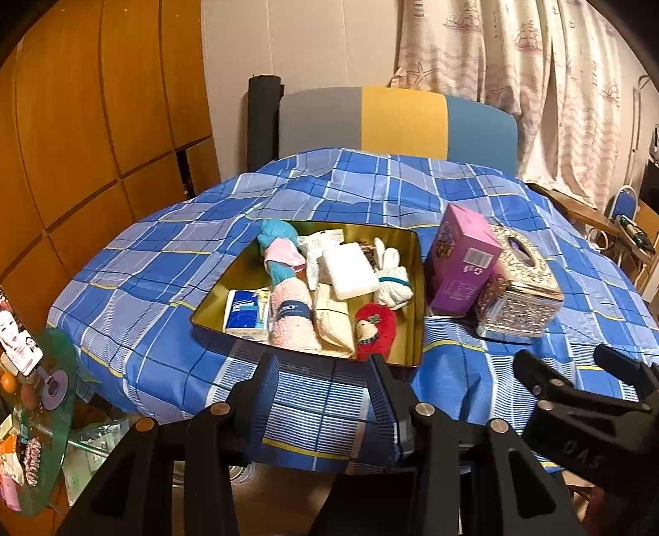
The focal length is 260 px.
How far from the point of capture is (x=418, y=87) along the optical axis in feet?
3.303

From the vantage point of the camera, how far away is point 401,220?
0.573 m

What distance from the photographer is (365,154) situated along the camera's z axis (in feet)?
2.836

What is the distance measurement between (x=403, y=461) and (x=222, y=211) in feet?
2.426

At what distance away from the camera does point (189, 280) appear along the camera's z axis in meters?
0.437

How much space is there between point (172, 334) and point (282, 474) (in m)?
0.615

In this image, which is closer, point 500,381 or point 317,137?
point 500,381

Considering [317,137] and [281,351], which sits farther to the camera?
[317,137]

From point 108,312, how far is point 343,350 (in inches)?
17.87

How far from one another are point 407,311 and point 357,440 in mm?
185

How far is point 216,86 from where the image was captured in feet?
3.755

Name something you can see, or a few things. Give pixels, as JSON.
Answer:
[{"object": "gold tray", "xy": [417, 290]}]

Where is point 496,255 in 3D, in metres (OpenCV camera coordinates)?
(0.199, -0.019, 0.264)

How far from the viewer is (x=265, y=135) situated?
1144 mm

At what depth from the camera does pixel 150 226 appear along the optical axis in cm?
66.9

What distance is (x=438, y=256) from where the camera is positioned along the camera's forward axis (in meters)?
0.337

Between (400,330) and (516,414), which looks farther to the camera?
(400,330)

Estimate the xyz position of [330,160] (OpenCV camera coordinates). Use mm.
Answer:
(7, -368, 835)
